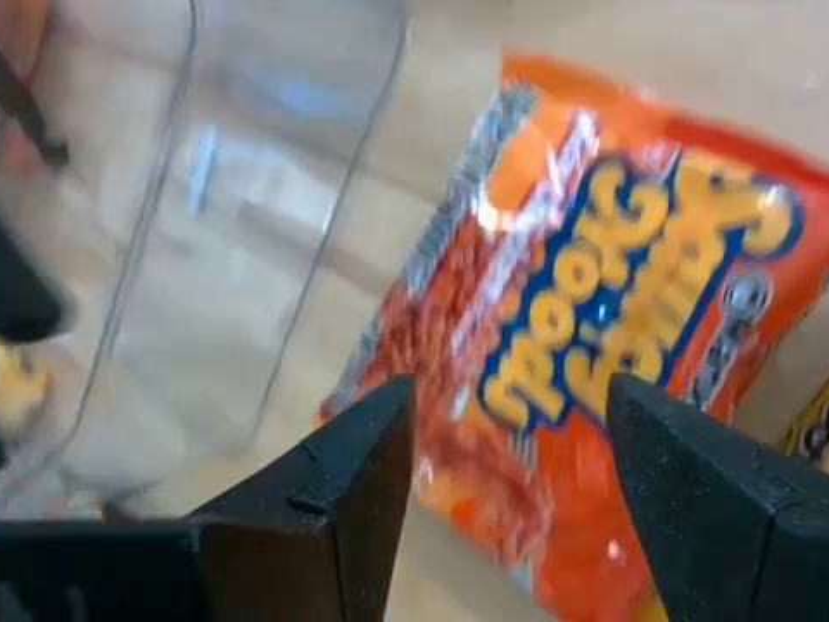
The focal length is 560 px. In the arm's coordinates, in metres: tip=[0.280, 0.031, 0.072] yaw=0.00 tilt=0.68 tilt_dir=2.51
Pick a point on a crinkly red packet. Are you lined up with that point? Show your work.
Crinkly red packet: pixel (572, 470)
Going straight down, the gripper lands at: (597, 385)
Gap right in the image ≈ -0.006 m
Gap up in the image ≈ -0.022 m
Image right, in the arm's axes = (cos(yaw), sin(yaw)) = (cos(0.00), sin(0.00)) = (1.000, 0.000)
Image up, in the arm's axes = (-sin(yaw), cos(yaw)) = (0.000, 1.000)
Move = gap right × image right + gap up × image up = -0.006 × (1.000, 0.000) + (-0.022) × (0.000, 1.000) = (-0.006, -0.022) m
New position = tip + move = (0.280, 0.031) + (-0.006, -0.022) = (0.274, 0.009) m
Distance to move = √((-0.006)² + (-0.022)²) = 0.023 m
Lined up (within 0.02 m)? 0.023 ≥ 0.02, so no
